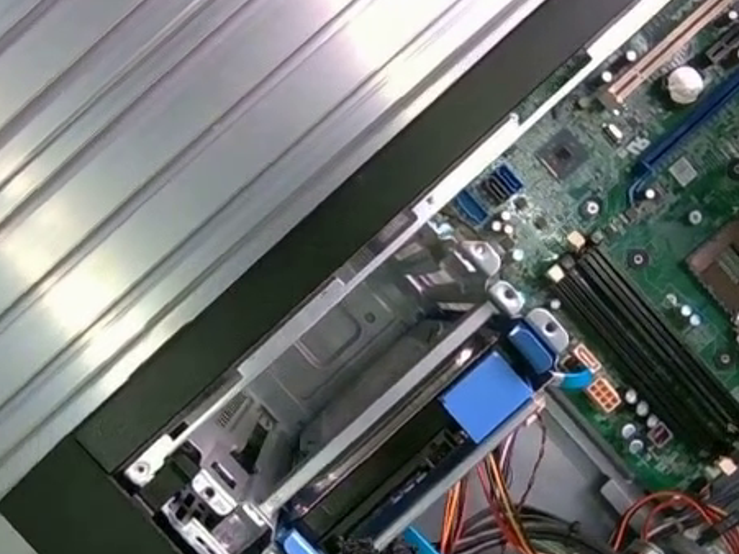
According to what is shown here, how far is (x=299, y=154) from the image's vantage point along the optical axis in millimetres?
385

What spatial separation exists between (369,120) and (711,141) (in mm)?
194

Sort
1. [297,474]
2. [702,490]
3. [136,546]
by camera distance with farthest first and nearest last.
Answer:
[702,490] > [297,474] > [136,546]

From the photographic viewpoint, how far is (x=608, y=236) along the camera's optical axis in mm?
376

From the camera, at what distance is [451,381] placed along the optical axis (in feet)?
0.752

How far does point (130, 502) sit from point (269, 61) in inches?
10.70

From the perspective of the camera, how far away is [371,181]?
8.26 inches

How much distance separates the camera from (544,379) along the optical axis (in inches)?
9.17

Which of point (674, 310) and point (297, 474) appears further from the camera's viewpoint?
point (674, 310)

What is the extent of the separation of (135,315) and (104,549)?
195 mm

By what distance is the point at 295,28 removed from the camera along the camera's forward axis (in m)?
0.387

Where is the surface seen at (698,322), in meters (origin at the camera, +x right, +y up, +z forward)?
(0.183, -0.026, 0.370)

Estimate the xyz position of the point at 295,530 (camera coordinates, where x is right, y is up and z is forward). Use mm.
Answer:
(-26, -88, 219)

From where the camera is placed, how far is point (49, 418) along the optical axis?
1.219 ft

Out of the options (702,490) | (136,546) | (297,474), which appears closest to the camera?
(136,546)

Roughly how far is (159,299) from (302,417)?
11.0cm

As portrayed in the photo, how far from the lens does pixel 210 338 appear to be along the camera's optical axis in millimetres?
204

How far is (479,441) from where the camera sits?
0.236 m

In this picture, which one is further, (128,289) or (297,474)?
(128,289)

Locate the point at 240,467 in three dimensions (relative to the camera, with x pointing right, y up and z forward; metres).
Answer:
(-0.051, -0.075, 0.247)

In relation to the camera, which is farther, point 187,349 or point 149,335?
point 149,335

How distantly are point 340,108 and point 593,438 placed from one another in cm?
24.3

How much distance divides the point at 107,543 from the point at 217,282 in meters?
0.197
